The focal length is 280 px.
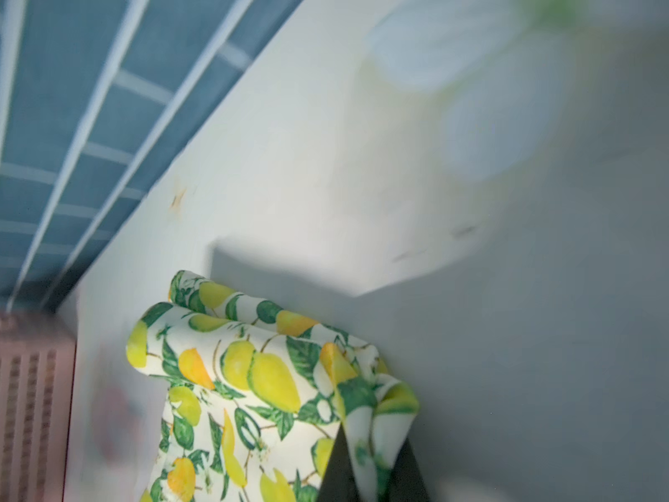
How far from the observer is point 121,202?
36.1cm

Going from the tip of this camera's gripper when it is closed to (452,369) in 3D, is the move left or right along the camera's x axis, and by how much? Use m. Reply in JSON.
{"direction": "right", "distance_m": 0.028}

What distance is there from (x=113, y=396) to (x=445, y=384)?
1.202 feet

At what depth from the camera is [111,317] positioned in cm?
34.2

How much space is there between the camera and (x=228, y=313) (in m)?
0.132

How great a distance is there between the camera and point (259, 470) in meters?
0.112

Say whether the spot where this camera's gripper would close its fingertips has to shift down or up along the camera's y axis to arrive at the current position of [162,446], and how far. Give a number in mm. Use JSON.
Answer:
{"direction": "down", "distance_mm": 48}

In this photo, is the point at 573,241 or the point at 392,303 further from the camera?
the point at 392,303

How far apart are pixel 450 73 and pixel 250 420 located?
0.142 m

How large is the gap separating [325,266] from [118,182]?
30.2 cm

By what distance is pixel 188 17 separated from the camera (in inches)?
7.48

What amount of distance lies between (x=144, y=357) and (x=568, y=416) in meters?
0.156

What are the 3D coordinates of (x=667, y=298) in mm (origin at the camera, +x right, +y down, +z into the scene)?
(77, 10, 56)

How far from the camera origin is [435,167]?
9.8 cm

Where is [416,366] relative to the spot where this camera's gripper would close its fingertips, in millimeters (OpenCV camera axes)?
(19, -16, 4)

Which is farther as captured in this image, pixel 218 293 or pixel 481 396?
pixel 218 293

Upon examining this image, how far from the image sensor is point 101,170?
0.305 meters

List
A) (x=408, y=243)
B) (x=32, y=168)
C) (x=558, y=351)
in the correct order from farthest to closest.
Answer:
1. (x=32, y=168)
2. (x=408, y=243)
3. (x=558, y=351)

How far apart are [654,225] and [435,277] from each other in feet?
0.183

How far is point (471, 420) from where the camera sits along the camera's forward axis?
8.2 cm

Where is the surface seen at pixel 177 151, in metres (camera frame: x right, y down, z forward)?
(-0.147, -0.088, 0.292)

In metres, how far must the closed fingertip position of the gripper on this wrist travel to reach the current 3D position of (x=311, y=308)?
0.054

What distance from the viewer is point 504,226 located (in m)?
0.081

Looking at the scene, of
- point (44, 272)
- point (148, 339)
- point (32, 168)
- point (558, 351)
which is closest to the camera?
point (558, 351)

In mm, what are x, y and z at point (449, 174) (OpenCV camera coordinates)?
(40, -25, 94)

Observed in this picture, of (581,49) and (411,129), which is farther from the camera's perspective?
(411,129)

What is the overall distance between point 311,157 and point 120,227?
1.261ft
